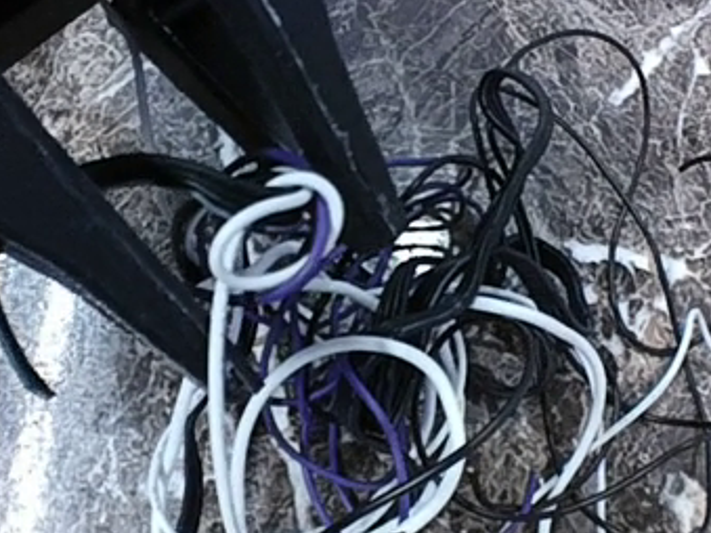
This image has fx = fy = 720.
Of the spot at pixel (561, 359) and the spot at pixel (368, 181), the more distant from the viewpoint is the spot at pixel (561, 359).
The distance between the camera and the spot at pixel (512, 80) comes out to 0.215 metres.
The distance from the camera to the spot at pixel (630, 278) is 0.195 metres.
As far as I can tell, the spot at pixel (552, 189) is 0.205 metres from the camera.
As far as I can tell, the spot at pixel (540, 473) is 0.175 metres from the camera.
